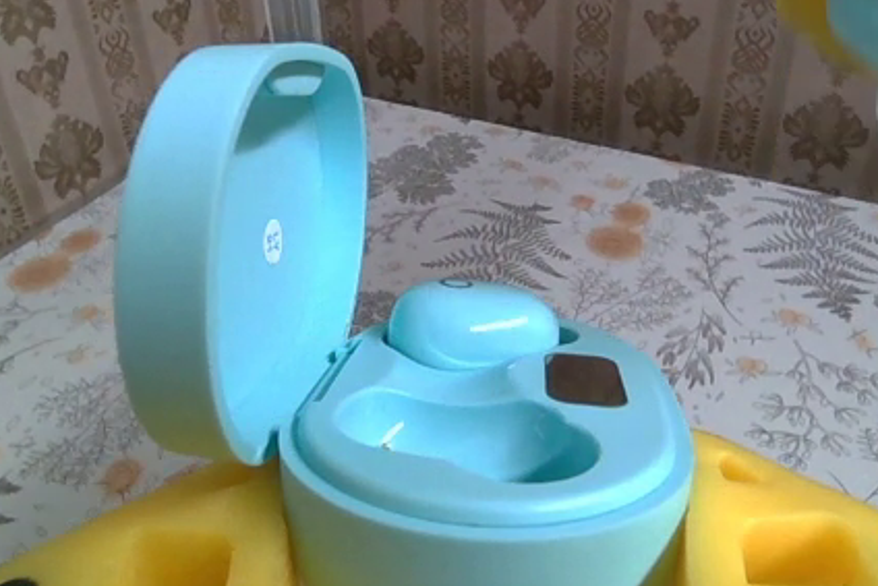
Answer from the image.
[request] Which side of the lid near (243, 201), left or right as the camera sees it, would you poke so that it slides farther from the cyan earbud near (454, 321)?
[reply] right
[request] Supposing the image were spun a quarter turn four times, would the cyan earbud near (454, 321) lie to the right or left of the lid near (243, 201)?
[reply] right
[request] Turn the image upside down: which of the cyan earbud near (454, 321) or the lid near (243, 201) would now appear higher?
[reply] the cyan earbud
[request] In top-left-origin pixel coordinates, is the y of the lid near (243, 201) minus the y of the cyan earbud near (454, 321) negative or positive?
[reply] negative
